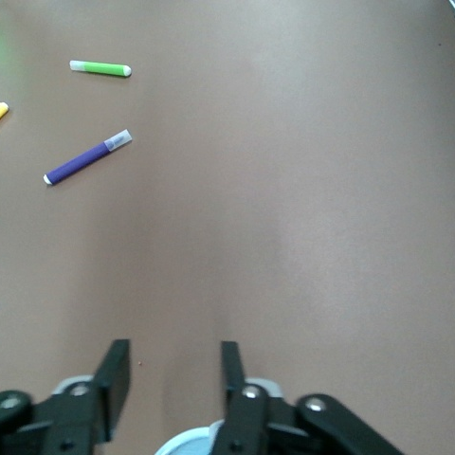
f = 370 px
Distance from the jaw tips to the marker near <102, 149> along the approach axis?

Roughly 349 millimetres.

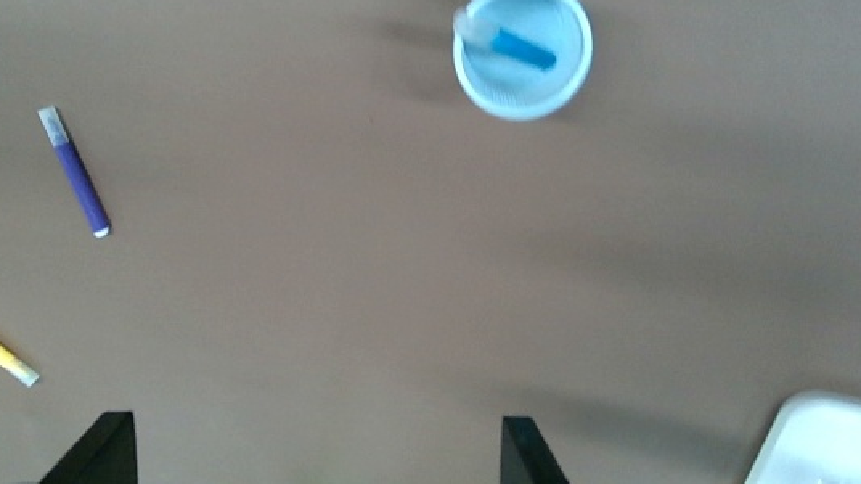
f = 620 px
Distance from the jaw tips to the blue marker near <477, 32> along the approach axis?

Roughly 267 millimetres.

